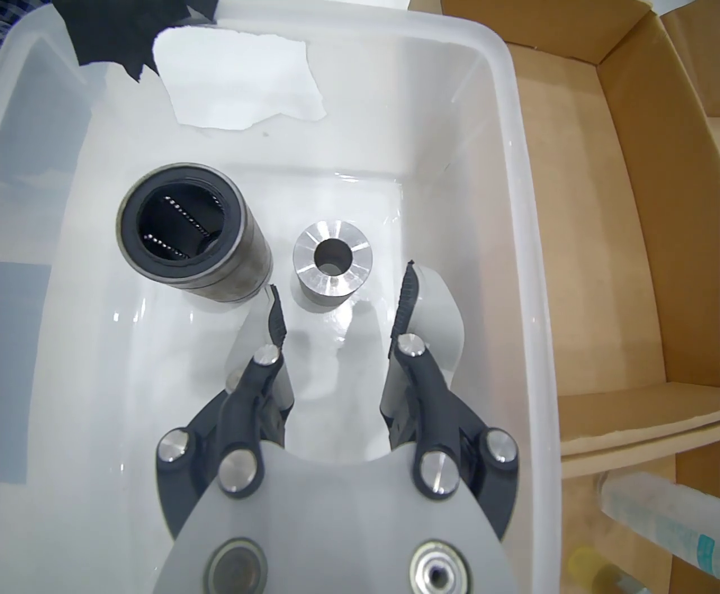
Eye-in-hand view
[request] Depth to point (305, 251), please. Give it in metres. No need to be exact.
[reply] Close to 0.13 m.
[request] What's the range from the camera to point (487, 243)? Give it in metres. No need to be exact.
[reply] About 0.11 m.
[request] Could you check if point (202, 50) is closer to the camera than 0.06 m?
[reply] nope
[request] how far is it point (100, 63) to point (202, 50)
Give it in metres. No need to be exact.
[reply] 0.05 m
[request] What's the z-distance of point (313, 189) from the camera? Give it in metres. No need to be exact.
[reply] The camera is 0.19 m from point (313, 189).
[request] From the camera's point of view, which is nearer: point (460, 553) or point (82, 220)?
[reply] The nearer one is point (460, 553).
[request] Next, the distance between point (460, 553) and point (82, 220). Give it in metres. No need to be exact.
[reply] roughly 0.25 m
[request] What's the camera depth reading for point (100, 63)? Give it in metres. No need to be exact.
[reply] Point (100, 63) sits about 0.11 m away.
